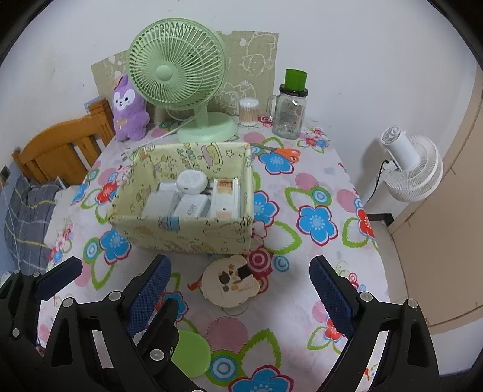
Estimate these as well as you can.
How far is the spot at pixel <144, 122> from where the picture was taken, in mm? Depth: 464 mm.
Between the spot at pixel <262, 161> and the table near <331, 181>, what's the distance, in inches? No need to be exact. I get 6 in.
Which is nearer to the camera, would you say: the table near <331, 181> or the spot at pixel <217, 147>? The spot at pixel <217, 147>.
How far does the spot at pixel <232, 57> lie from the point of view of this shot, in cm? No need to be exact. It's about 40 cm away.
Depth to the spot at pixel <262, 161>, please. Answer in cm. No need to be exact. 41 cm.
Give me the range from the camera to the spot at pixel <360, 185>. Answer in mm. Roughly 832 mm.
